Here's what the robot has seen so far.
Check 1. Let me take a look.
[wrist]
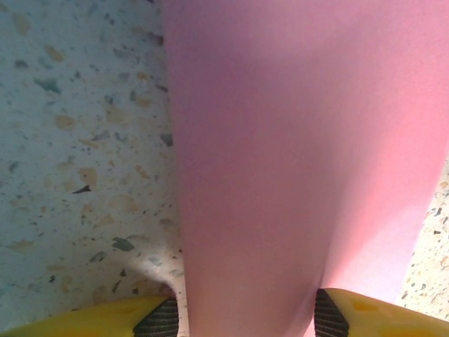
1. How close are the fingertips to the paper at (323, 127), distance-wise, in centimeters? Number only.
5.2
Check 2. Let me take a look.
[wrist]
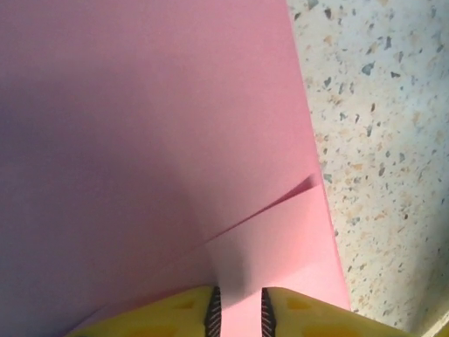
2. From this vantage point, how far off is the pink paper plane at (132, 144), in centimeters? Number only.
7.1
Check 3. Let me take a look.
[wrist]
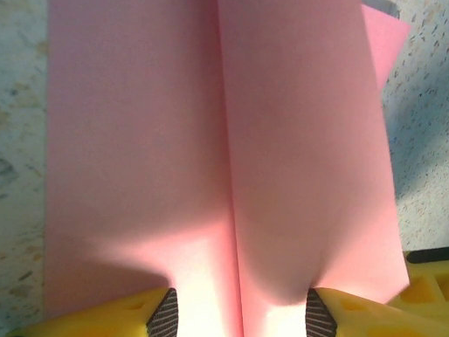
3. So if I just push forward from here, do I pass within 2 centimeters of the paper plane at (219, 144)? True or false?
False
